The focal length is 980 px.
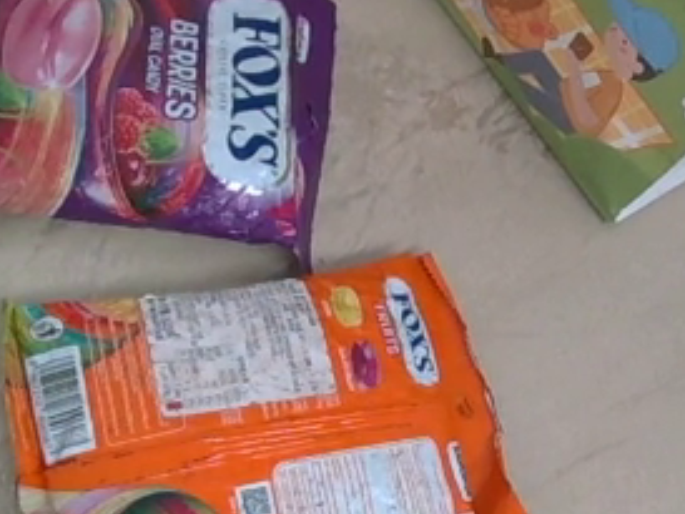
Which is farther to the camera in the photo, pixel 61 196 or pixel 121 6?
pixel 121 6

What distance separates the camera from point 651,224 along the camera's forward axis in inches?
17.14

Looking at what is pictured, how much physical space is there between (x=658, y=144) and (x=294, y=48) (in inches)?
5.97

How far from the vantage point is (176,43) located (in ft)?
1.244

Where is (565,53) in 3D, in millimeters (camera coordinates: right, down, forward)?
(89, -81, 386)

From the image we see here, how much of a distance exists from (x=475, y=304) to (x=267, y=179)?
0.100m

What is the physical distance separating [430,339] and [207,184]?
9.9 centimetres

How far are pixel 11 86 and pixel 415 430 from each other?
0.603 feet

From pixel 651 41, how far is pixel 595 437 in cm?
15.4

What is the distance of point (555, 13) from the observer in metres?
0.380

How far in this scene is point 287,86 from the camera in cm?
39.0

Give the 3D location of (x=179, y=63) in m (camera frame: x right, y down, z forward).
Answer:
(-0.060, -0.072, 0.374)

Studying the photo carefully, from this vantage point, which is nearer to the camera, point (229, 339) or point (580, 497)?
point (229, 339)

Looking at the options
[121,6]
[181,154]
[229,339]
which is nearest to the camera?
[229,339]

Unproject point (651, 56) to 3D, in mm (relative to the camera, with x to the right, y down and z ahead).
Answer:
(114, -74, 354)

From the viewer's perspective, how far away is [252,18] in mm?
399

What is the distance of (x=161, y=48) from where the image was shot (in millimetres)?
375

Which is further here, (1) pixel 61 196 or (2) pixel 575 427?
(2) pixel 575 427

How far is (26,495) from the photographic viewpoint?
0.998 ft

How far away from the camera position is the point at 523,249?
1.353ft

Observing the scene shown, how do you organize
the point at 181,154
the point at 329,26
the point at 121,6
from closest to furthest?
the point at 181,154
the point at 121,6
the point at 329,26

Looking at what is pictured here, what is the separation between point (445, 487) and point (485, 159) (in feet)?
0.509

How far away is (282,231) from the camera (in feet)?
1.192
